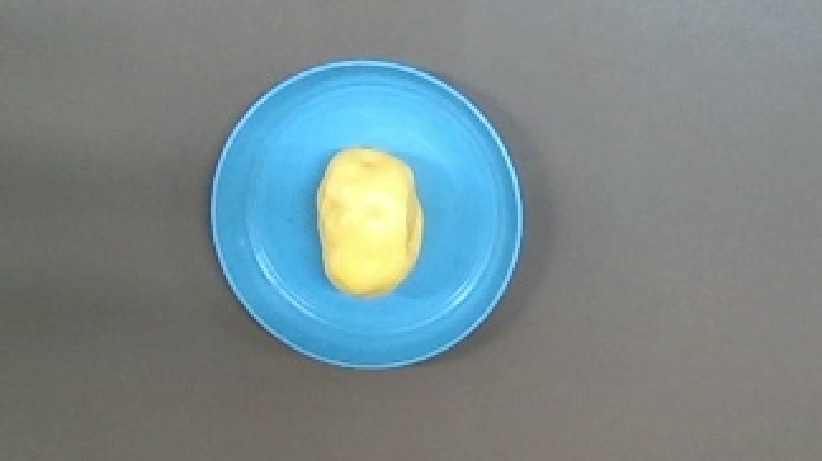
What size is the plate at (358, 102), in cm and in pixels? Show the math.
True span ≈ 19.9 cm
Edges: (211, 215), (521, 215)
Span in pixels = 521 - 211 = 310 px
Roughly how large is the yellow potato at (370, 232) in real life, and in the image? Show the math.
True span ≈ 8.9 cm
Edges: (370, 150), (370, 295)
Span in pixels = 295 - 150 = 145 px
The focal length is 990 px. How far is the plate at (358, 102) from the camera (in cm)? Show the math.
Depth = focal length × true span / span in pixels = 990 × 19.9 / 310 = 63.6 cm
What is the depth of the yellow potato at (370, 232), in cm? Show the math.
Depth = focal length × true span / span in pixels = 990 × 8.9 / 145 = 60.8 cm
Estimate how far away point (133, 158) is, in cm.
64.4
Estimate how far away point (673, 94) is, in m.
0.625
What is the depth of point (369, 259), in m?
0.595
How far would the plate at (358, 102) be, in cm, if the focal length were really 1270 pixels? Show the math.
Depth = focal length × true span / span in pixels = 1270 × 19.9 / 310 = 81.5 cm
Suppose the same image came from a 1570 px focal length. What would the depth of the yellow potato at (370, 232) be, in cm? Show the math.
Depth = focal length × true span / span in pixels = 1570 × 8.9 / 145 = 96.4 cm
